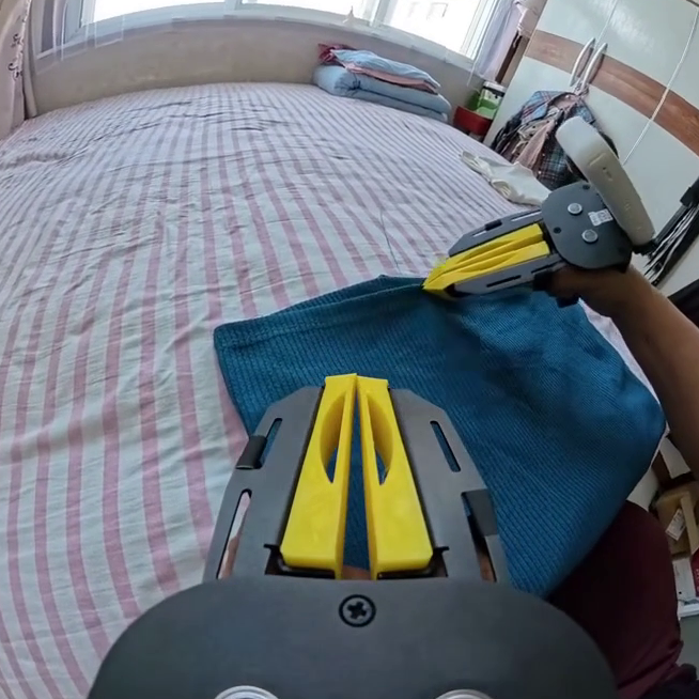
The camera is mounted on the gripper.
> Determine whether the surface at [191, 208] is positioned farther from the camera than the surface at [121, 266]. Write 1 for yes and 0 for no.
1
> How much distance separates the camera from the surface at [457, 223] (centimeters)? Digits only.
68.9
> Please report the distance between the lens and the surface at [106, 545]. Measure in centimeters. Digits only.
18.3
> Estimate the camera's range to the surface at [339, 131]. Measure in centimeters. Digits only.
94.0
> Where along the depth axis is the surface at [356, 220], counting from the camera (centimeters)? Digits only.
57.3
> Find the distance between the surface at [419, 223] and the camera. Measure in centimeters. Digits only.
63.2
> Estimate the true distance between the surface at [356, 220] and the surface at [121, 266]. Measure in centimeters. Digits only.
43.3
